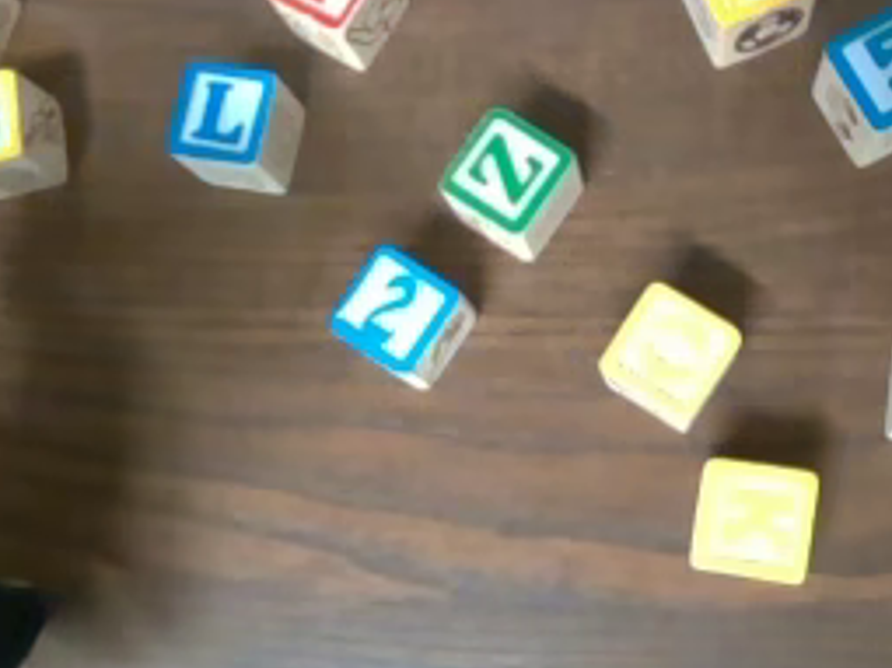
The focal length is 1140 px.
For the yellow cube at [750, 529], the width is 31mm.
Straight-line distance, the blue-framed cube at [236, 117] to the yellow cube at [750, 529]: 194mm.
